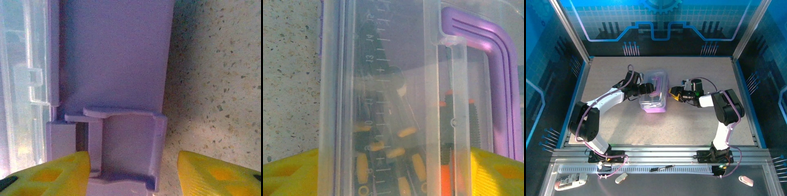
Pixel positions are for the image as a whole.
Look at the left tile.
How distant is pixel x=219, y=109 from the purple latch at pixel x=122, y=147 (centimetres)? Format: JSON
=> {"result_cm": 7.1}
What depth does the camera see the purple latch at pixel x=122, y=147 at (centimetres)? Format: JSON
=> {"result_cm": 10.0}
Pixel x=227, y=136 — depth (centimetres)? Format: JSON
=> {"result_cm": 10.4}
